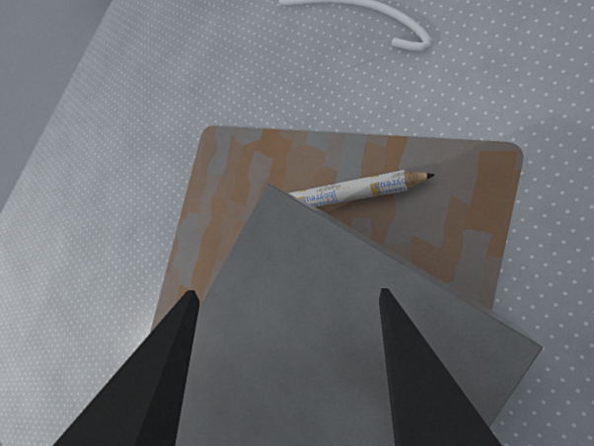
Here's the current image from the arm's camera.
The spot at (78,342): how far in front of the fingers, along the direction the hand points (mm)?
Something like 108 millimeters.

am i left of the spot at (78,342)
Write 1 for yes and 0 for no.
0

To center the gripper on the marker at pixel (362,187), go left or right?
Going by the photo, right.

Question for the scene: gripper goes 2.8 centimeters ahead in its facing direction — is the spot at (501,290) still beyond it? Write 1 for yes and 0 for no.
1

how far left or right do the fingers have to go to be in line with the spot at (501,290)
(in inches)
5.2 inches to the right, roughly.

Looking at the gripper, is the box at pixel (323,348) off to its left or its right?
That's right.

